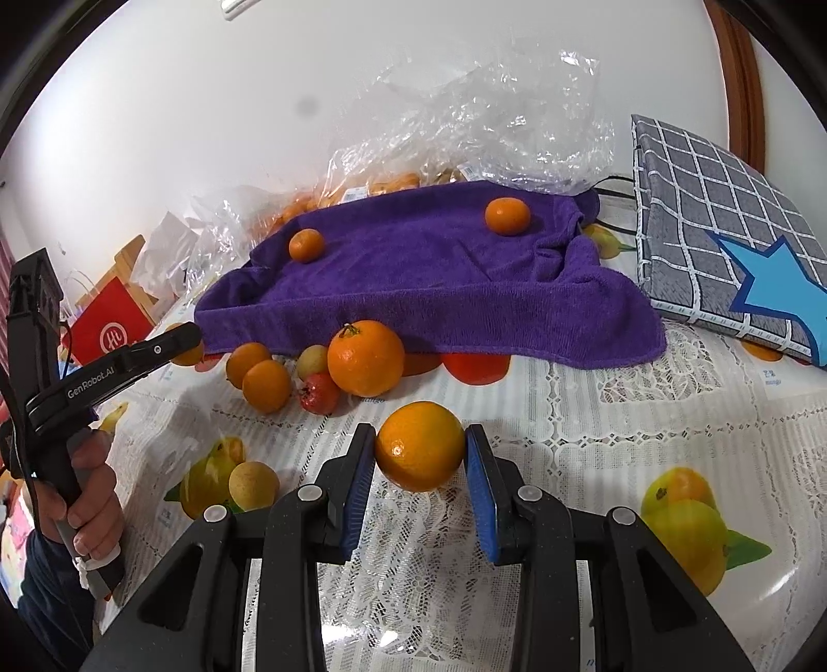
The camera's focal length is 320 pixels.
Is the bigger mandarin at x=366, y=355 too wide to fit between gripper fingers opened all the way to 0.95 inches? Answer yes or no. Yes
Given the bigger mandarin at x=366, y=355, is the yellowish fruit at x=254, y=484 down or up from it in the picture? down
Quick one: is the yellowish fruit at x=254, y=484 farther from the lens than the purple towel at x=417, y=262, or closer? closer
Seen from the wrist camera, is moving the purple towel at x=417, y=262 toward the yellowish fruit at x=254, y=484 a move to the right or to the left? left
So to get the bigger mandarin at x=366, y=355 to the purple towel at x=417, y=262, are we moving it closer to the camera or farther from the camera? farther
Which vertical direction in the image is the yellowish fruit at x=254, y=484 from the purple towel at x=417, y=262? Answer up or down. down
